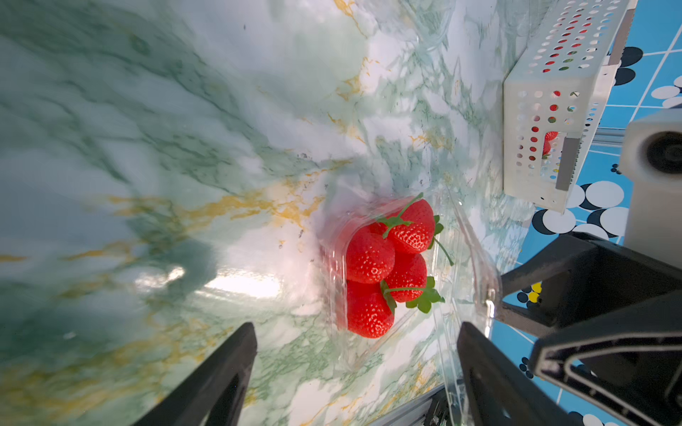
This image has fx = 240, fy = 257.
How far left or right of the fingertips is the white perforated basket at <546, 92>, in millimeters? Estimate: 210 millimeters to the right.
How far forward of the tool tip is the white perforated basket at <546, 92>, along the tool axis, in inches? Still 8.6 inches.
